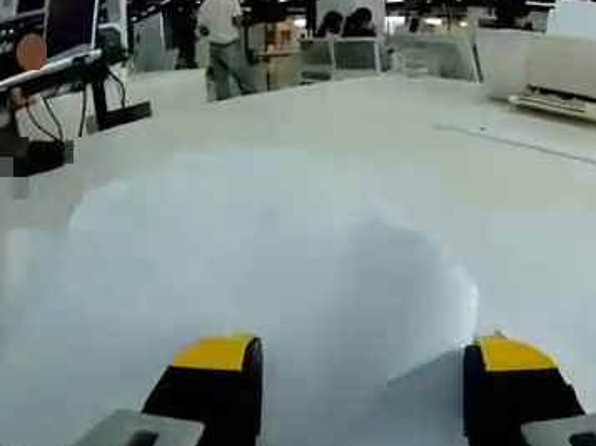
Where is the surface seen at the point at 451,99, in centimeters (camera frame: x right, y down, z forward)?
(28.8, -23.3, 59.1)

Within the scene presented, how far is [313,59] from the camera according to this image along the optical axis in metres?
3.33

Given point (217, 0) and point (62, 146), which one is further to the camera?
point (217, 0)

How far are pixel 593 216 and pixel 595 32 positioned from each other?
75.0cm

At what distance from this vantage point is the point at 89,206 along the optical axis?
0.834 feet

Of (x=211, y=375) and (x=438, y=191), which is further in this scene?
(x=438, y=191)

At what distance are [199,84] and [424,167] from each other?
1.96 meters

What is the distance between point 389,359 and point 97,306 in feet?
0.44

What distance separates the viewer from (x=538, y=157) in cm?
28.9

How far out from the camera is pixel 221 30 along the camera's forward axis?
10.359ft

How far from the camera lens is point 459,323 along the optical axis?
12.8 centimetres

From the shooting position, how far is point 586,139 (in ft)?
1.12

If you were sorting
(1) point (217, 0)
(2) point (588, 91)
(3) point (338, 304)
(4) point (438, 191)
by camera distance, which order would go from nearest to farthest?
1. (3) point (338, 304)
2. (4) point (438, 191)
3. (2) point (588, 91)
4. (1) point (217, 0)

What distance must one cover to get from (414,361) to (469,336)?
26 mm

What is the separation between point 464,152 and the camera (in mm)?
314

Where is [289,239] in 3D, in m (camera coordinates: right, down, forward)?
(-0.005, 0.009, 0.197)

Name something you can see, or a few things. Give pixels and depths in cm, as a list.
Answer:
- white printer (586, 77): 43.8 cm
- papers (244, 278): 16.9 cm

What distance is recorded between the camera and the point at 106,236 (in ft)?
0.69
